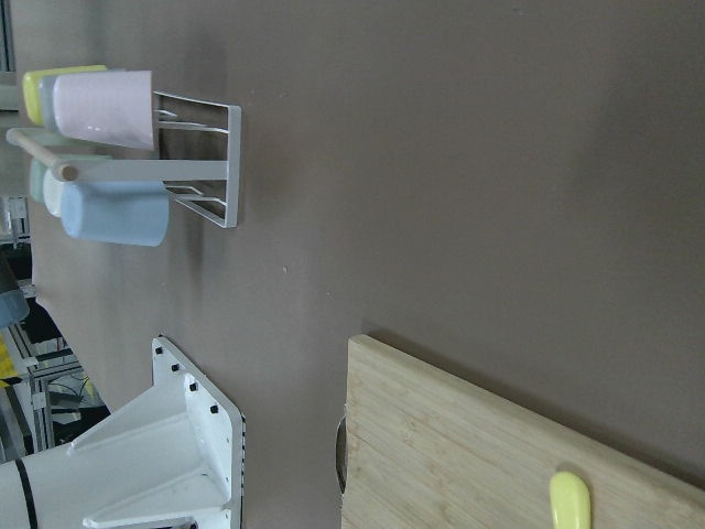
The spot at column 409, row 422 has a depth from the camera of 37.8 cm.
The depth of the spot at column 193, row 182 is 63.1 cm.
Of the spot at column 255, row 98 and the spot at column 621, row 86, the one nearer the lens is the spot at column 621, row 86.
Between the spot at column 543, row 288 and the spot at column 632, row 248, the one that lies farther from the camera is the spot at column 543, row 288.
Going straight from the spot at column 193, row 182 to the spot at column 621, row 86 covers 50.3 cm.
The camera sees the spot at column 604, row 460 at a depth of 27.1 cm.
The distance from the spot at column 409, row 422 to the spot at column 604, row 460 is 14.2 cm.
